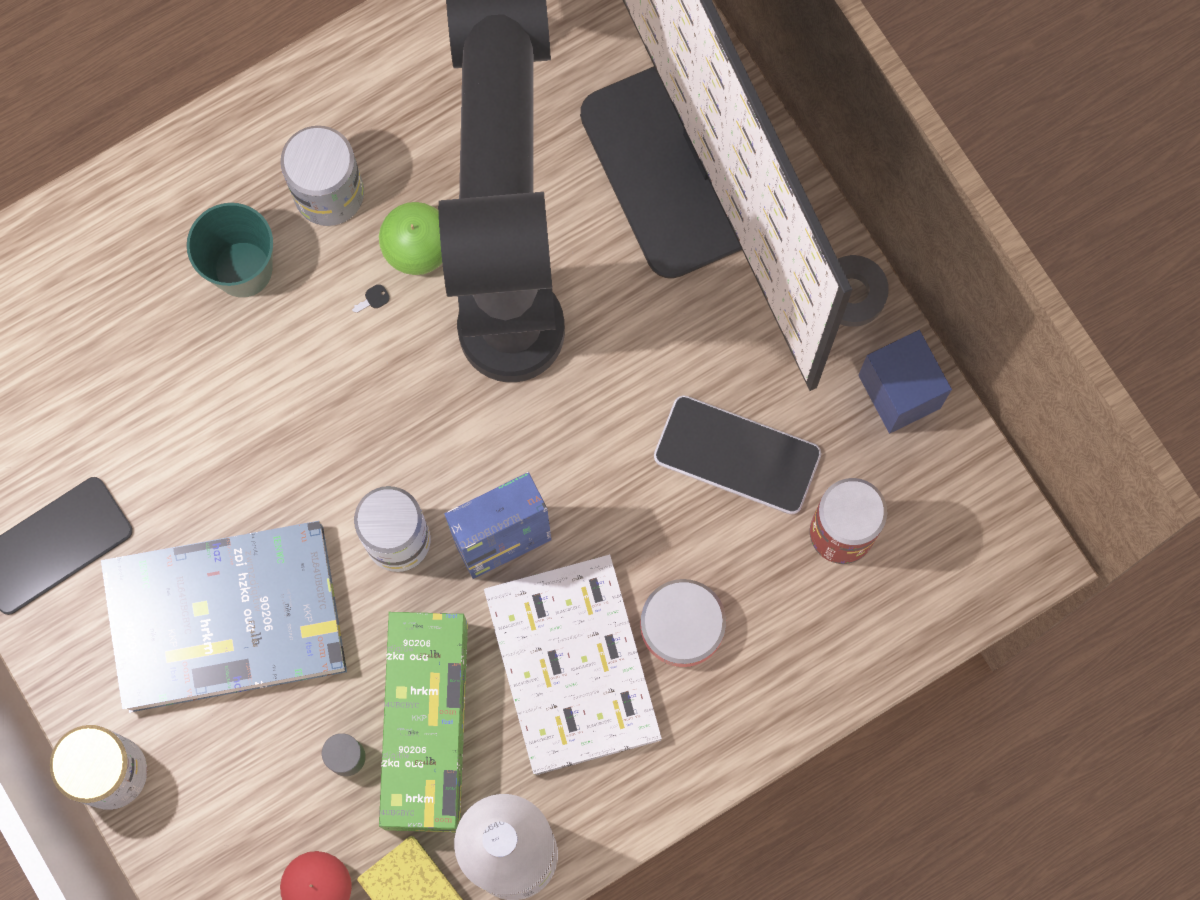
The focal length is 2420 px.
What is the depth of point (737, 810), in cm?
316.6
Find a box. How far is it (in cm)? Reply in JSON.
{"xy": [500, 525], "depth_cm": 227.4}
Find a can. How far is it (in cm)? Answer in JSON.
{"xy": [392, 528], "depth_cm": 233.2}
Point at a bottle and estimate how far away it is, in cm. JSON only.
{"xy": [506, 847], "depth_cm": 208.1}
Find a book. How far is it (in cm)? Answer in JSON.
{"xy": [223, 616], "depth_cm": 240.2}
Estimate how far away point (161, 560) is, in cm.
241.4
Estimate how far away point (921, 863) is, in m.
3.151
